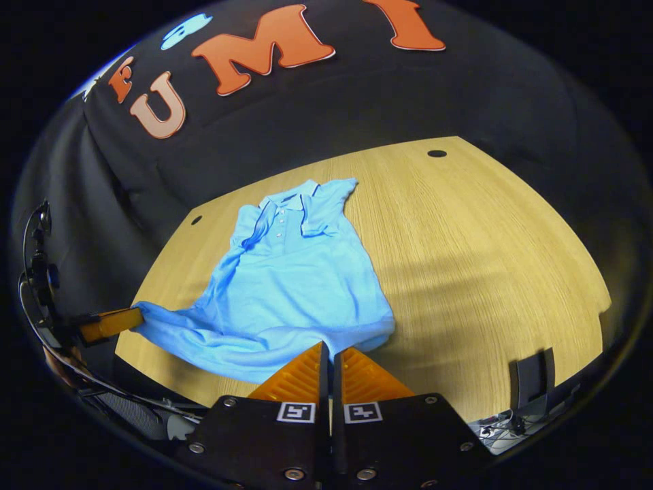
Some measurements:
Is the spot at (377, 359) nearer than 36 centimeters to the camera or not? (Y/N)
Y
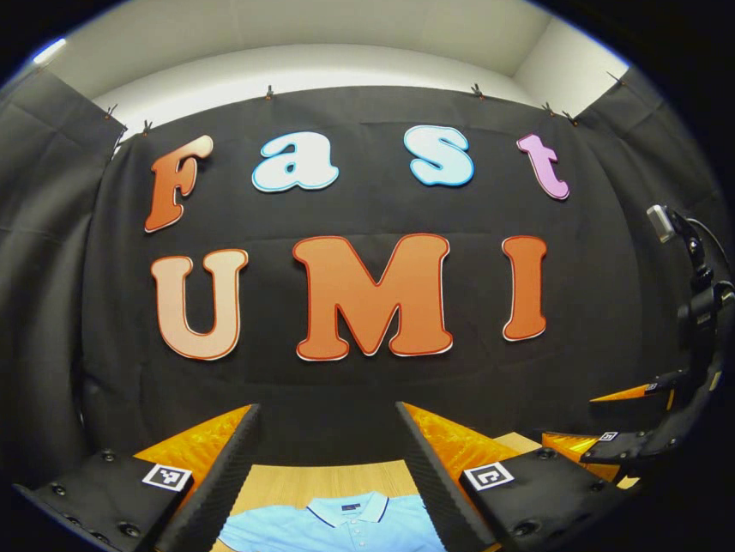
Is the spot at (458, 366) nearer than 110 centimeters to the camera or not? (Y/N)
Y
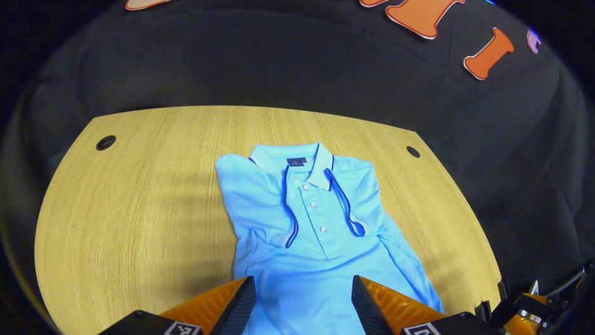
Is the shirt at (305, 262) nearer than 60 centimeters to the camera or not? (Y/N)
Y
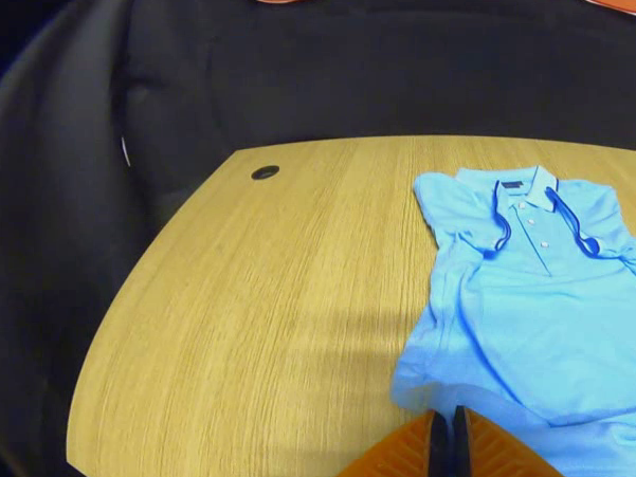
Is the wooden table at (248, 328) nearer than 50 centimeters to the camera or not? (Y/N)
Y
